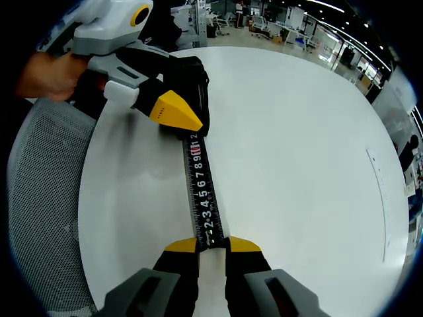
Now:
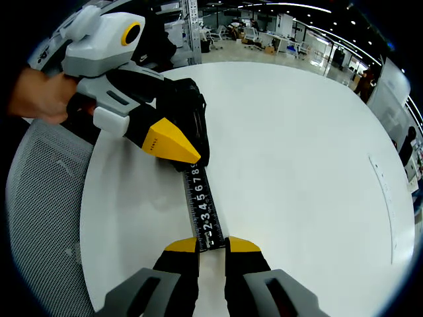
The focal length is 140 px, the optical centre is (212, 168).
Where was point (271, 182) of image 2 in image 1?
[268, 158]
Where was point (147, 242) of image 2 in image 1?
[144, 211]
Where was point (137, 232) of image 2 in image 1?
[136, 200]
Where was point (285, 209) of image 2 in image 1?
[281, 185]
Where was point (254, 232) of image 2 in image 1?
[250, 204]
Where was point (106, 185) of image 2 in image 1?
[108, 157]
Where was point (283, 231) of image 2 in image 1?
[278, 206]
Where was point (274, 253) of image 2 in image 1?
[269, 228]
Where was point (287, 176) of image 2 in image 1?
[284, 154]
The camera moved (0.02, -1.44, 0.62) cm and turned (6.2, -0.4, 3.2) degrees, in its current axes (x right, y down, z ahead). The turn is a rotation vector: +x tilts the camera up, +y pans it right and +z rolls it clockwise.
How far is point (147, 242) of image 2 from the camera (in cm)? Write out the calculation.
Same point in image 1: (144, 211)
Lens distortion: too large to triangulate
Estimated depth: about 12.2 cm
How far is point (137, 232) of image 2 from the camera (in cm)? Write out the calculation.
Same point in image 1: (136, 200)
Lens distortion: too large to triangulate
Estimated depth: about 12.7 cm
